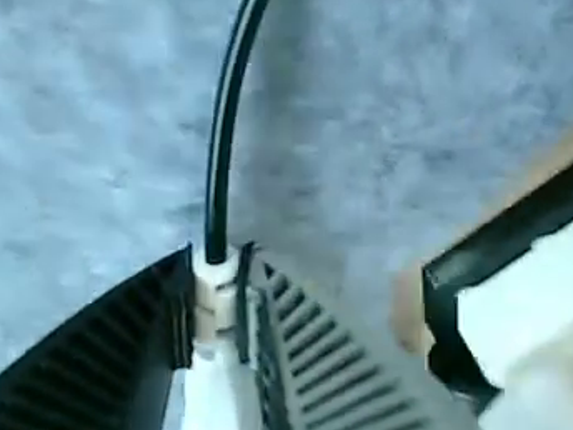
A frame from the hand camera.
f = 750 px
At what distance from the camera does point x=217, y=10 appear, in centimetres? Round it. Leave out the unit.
10
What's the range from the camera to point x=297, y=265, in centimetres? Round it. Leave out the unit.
13
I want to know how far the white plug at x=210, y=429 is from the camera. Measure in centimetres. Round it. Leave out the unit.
13
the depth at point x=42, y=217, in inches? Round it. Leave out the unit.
5
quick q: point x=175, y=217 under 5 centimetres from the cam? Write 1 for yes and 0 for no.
0
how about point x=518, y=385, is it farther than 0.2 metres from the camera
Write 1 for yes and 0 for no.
0
